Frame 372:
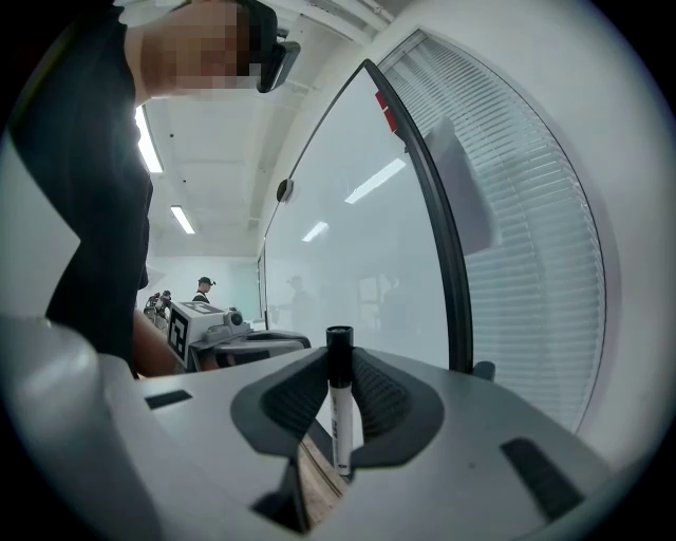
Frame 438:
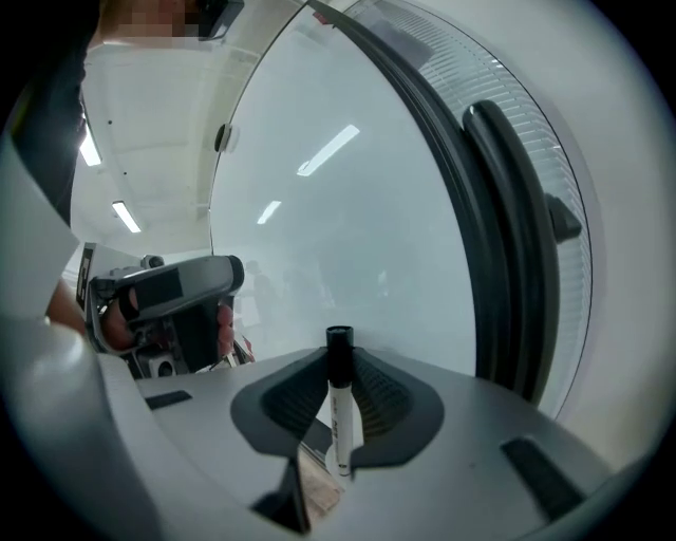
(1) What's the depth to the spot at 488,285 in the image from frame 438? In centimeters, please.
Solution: About 6.3 cm from the camera.
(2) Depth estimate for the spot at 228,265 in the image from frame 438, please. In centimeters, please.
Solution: The spot at 228,265 in the image from frame 438 sits about 9.2 cm away.
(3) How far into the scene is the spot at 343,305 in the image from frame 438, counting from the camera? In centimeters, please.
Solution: About 14.7 cm from the camera.
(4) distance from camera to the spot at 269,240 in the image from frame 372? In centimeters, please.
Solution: The camera is 103.0 cm from the spot at 269,240 in the image from frame 372.
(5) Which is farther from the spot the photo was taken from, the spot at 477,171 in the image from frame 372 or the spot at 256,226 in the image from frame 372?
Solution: It's the spot at 256,226 in the image from frame 372.
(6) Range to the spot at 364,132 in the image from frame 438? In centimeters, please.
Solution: I'd estimate 9.9 cm.
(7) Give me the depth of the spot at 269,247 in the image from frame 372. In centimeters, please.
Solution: I'd say 103.3 cm.
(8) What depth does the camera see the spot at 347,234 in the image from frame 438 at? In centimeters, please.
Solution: 13.0 cm or so.
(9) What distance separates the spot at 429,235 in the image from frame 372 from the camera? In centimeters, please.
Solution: Roughly 15.1 cm.
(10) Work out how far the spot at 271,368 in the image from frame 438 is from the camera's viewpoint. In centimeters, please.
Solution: Depth: 7.3 cm.
